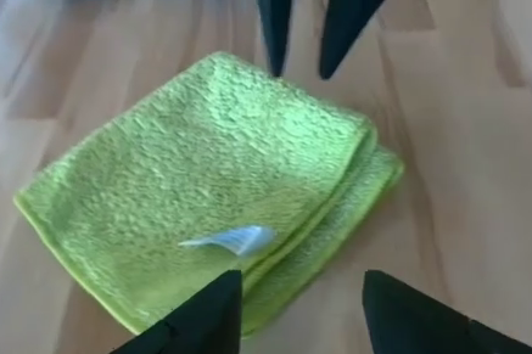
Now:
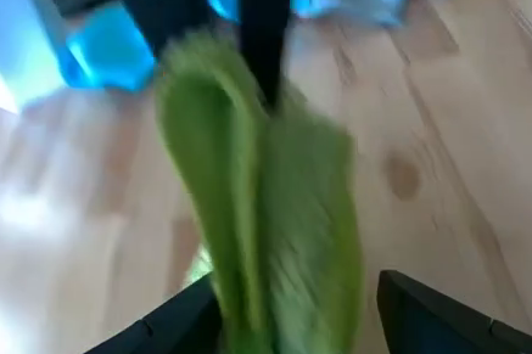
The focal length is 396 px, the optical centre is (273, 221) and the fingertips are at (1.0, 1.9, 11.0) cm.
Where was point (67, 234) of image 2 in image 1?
out of view
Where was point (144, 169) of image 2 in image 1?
[88, 79]
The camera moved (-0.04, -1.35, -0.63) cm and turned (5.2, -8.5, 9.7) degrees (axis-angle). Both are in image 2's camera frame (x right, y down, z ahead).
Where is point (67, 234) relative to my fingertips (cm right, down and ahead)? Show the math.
Same point in image 1: out of view, so can't triangulate
Estimated depth ≈ 29.7 cm
Right of the camera ≈ -15.6 cm
Down from the camera ≈ 1.0 cm
Offset = (right, down, depth) - fingertips = (-15.6, 1.0, 29.7) - (1.0, 1.9, 11.0) = (-16.6, -0.9, 18.7) cm
Between the fingers? no
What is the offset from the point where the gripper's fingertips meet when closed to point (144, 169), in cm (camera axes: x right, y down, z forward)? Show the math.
Same point in image 1: (88, 79)
Lens distortion: small, but there's too little parallax to triangulate reliably
Estimated depth ≈ 31.4 cm
Right of the camera = (x - centre x) × depth / focal length = (144 - 273) × 31.4 / 396 = -10.2 cm
Down from the camera = (y - centre y) × depth / focal length = (169 - 221) × 31.4 / 396 = -4.1 cm
Offset = (right, down, depth) - fingertips = (-10.2, -4.1, 31.4) - (1.0, 1.9, 11.0) = (-11.2, -6.0, 20.4) cm
Between the fingers? no
